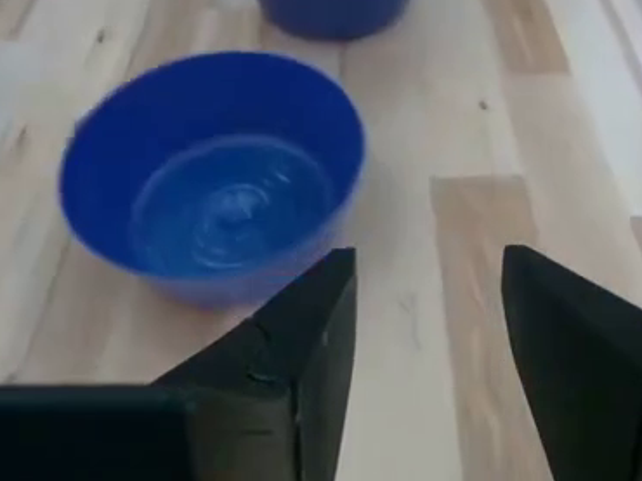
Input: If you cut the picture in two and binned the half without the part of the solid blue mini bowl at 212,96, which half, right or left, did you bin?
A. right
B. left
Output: A
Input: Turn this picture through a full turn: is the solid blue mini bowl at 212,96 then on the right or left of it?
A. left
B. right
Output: A
